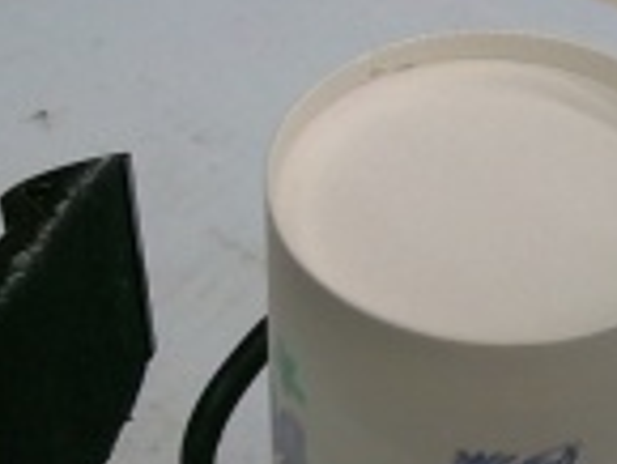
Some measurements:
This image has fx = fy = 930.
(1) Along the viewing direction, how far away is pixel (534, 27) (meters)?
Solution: 0.459 meters.
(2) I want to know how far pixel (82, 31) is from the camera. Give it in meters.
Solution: 0.478 meters.
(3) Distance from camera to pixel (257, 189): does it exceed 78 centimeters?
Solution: No.
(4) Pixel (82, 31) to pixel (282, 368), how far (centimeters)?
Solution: 39.5 centimeters.
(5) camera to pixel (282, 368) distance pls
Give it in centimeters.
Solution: 11.7 centimeters.
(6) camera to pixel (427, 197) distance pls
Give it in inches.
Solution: 4.2 inches.
